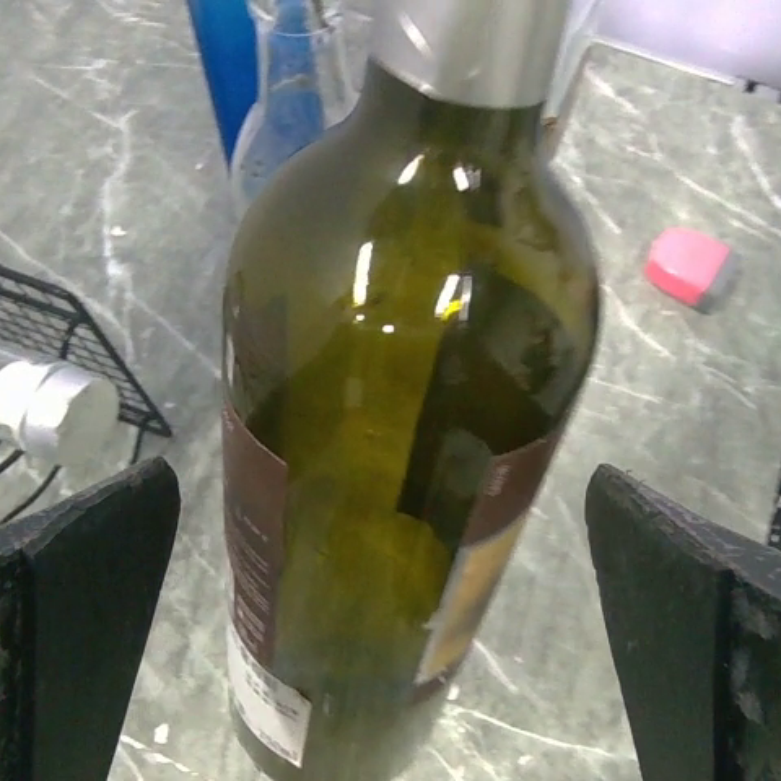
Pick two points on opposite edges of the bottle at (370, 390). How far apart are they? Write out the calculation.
True span ≈ 6.5 cm
Edges: (225, 390), (578, 390)
Span in pixels = 578 − 225 = 353 px
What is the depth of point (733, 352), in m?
0.45
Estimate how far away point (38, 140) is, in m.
0.51
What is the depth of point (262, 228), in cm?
11.8
